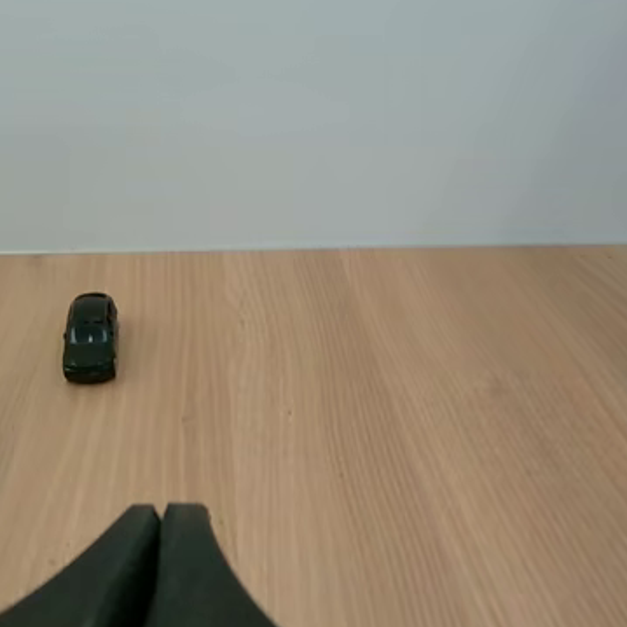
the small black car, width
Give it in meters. 0.028
